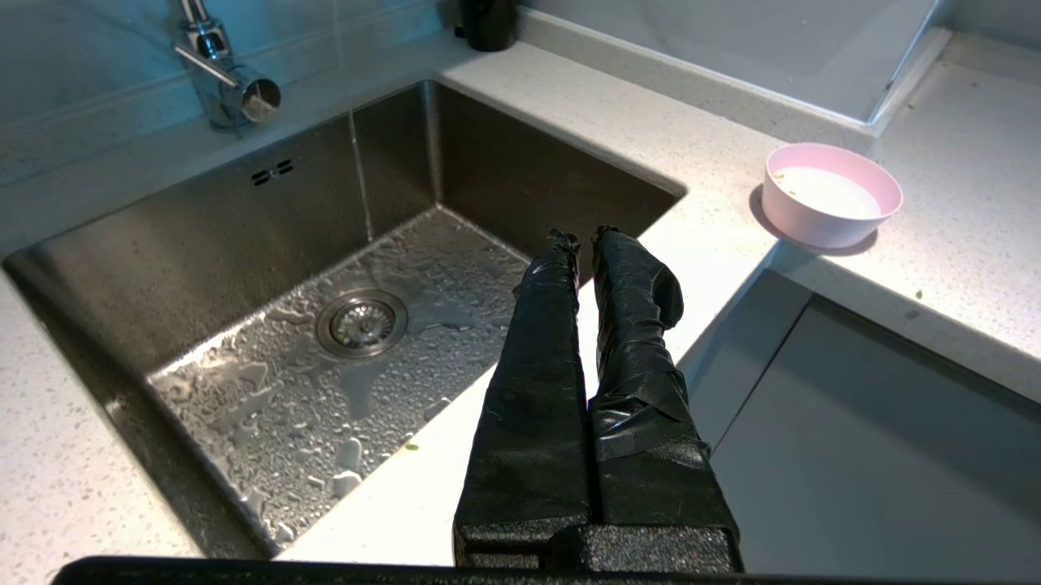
### Nudging the drain so it sits further from the image's vertical centre line means moving it which way, right or left?
Left

### If this photo were printed mirror-reversed across a two-page spread, which page would the drain be on, left or right?
Right

### Which side of centre, right or left, is the only one the bowl at [833, 193] is absent from?
Left

### Which side of centre, left or right, is the only one the bowl at [833, 193] is absent from?
Left

